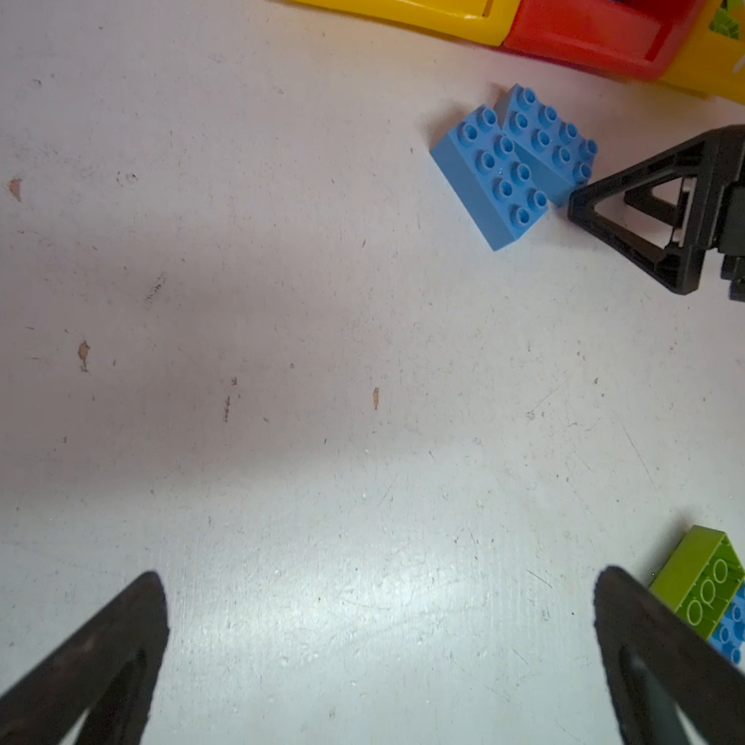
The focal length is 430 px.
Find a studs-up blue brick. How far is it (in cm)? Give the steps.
Pixel: (478, 162)
Endpoints: (457, 125), (526, 231)
Span in pixels = √((526 - 457)² + (231 - 125)²) = 126 px
Actual span ≈ 6.1 cm
Distance = focal length × actual span / span in pixels = 430 × 6.1 / 126 = 20.8 cm
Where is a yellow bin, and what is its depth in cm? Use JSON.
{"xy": [470, 10], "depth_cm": 21.2}
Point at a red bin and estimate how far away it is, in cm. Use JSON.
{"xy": [622, 37], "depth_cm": 24.6}
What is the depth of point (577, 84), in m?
0.282
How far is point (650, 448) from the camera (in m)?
0.274
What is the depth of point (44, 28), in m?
0.170
